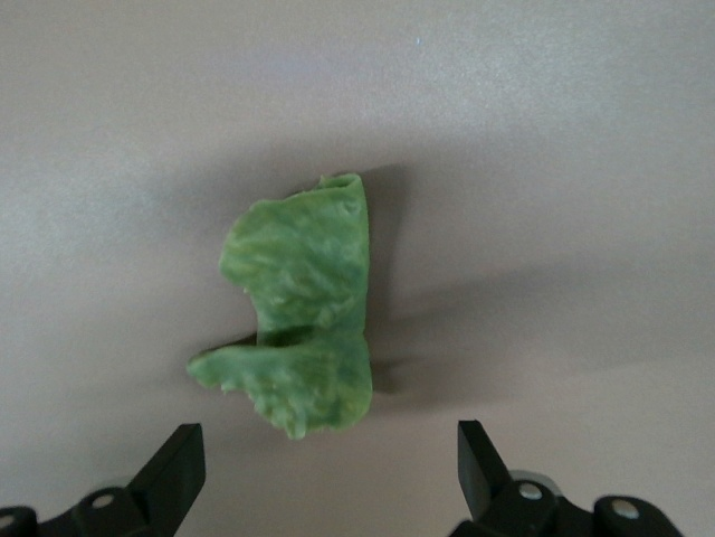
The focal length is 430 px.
1. whats the distance gripper tips -> the lettuce at (296,308)
Answer in a sentence.
I'd put it at 2 in.
